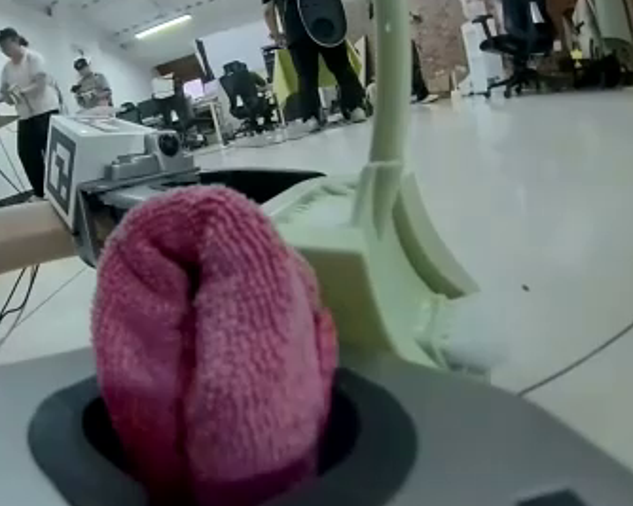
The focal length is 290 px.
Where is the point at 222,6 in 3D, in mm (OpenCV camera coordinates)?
(-1585, -4898, 4136)

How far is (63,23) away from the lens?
223.2 centimetres

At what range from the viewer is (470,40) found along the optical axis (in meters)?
2.757

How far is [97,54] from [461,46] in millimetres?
6012

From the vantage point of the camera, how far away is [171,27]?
4.009 metres

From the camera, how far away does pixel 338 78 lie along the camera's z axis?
77.31 inches

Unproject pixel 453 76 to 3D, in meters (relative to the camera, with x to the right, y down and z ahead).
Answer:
(1.868, -2.068, 3.193)

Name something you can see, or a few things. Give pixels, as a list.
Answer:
- pink cloth [209, 326]

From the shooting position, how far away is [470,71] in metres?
2.991

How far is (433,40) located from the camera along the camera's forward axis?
379.8 cm

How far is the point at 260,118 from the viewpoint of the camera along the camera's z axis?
167.31 inches

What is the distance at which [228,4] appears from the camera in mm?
4159
